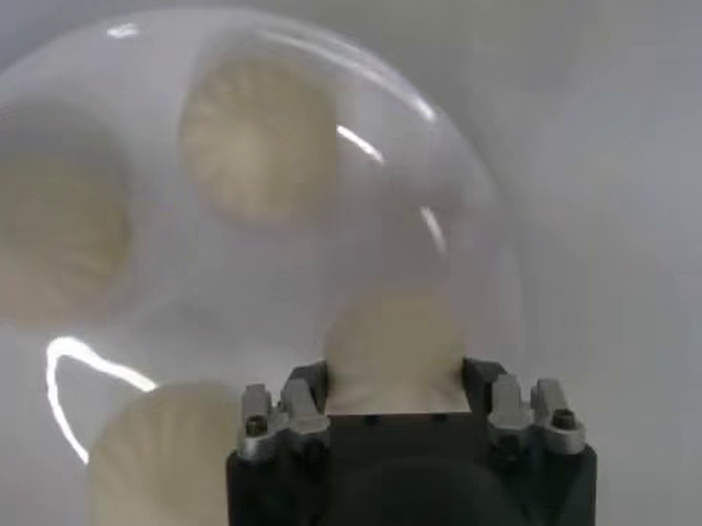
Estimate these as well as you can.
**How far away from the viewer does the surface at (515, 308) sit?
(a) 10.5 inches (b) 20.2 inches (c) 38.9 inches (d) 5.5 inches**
(a) 10.5 inches

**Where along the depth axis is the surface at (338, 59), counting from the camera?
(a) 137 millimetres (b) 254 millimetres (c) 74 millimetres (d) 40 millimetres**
(b) 254 millimetres

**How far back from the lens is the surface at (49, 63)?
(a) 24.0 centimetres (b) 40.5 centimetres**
(a) 24.0 centimetres

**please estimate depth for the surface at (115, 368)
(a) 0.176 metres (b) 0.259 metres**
(b) 0.259 metres

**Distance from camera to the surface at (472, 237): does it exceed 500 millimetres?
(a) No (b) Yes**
(a) No

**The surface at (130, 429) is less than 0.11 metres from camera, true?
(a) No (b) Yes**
(a) No

